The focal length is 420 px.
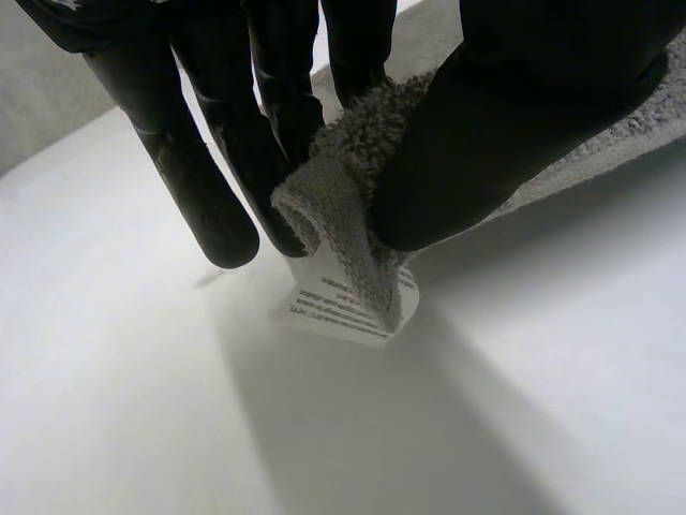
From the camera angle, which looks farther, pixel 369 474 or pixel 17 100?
pixel 17 100

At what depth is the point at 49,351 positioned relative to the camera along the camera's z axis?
26.0cm

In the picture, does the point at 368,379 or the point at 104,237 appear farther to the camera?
the point at 104,237

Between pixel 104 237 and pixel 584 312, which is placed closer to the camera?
pixel 584 312

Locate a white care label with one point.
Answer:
(345,304)

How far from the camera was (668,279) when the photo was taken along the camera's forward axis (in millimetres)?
150

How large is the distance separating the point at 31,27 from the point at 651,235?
0.77m

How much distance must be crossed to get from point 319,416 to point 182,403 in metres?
0.07

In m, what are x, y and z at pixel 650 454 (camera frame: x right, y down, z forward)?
(0.088, 0.056, 0.121)

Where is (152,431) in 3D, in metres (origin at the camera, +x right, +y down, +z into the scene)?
(-0.086, 0.077, 0.188)

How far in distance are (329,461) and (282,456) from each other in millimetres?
20

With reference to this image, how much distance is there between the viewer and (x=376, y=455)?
0.15 metres

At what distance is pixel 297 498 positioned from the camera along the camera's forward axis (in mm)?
147

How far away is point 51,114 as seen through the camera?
0.64 metres

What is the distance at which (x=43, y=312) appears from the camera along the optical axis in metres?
0.30

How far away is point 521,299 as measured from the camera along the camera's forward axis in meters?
0.17

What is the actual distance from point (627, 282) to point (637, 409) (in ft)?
0.16

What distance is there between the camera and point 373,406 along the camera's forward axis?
15.9 centimetres
